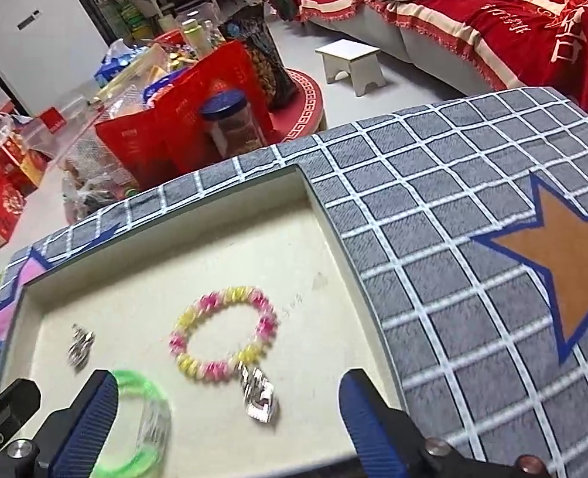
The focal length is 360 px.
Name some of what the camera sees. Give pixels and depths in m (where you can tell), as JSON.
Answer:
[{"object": "green bangle", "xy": [133, 439]}, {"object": "pink-and-yellow bead bracelet", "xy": [222, 334]}, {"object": "silver heart pendant", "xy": [80, 342], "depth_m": 0.245}, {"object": "shallow cream-lined tray", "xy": [295, 249], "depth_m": 0.263}, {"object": "silver heart charm", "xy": [259, 398], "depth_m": 0.187}]

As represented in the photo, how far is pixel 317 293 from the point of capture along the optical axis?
0.763 ft

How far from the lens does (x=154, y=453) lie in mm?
169

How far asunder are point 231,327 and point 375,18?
60.79 inches

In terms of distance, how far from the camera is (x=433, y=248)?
236mm

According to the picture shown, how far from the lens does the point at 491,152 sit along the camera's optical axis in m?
0.29

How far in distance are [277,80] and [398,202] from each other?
0.67 meters

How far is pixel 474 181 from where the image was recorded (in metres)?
0.27

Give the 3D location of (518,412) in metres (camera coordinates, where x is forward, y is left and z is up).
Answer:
(0.150, -0.126, -0.085)

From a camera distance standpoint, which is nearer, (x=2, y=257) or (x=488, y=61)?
(x=488, y=61)

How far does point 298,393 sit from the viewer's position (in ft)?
0.62

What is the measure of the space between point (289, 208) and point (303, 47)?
2322mm

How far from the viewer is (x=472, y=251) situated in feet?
0.74

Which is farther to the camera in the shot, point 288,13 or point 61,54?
point 61,54

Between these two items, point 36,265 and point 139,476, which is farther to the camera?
point 36,265

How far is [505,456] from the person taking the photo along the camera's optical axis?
5.39 inches

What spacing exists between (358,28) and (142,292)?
1727mm

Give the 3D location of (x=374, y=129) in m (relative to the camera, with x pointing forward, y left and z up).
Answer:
(0.341, -0.082, 0.108)
